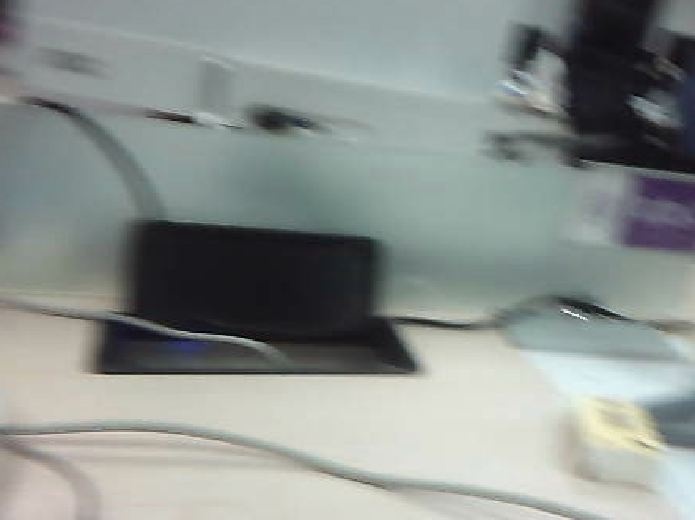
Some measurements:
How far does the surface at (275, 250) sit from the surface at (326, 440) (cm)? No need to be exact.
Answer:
22
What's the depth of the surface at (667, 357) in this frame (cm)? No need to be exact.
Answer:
70
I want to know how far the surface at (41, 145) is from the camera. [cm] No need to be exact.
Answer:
62
